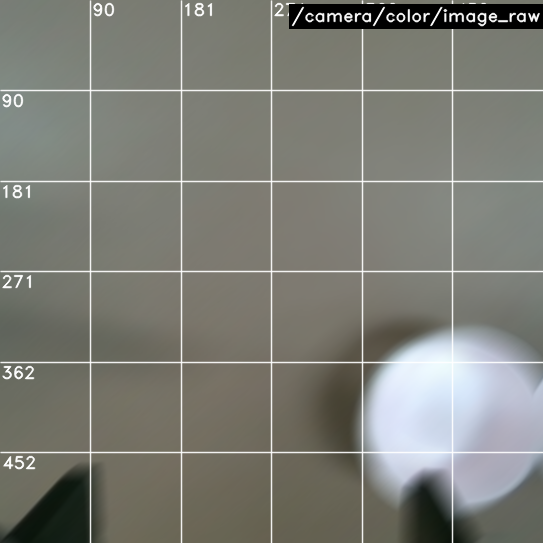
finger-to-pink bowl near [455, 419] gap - 25 cm
